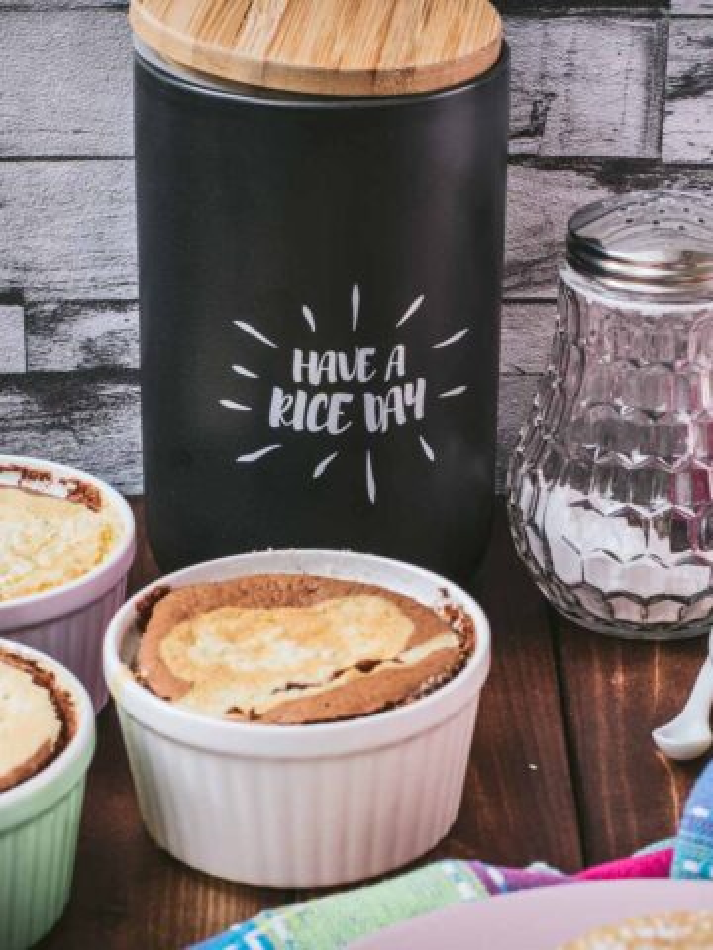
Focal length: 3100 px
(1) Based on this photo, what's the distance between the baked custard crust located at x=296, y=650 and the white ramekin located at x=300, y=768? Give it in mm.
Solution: 39
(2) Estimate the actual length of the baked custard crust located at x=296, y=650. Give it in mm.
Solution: 79
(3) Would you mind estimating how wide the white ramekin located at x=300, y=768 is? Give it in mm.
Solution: 79
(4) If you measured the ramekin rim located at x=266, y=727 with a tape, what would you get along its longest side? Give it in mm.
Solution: 90
